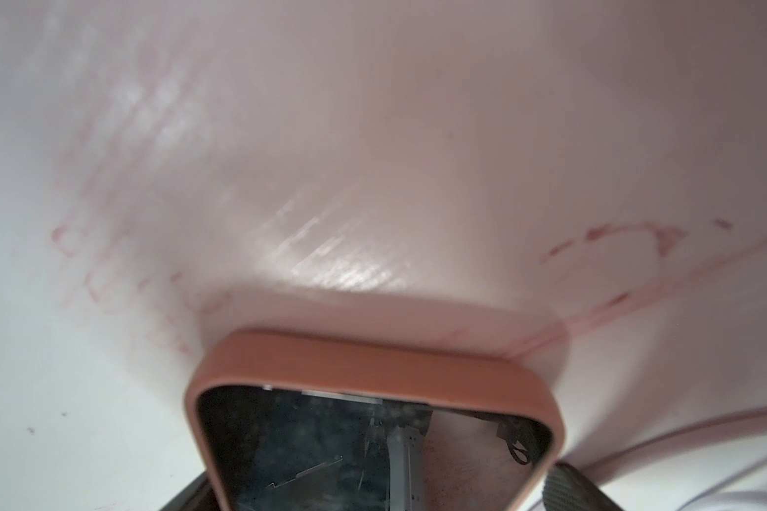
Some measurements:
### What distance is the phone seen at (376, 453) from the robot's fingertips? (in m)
0.028 meters

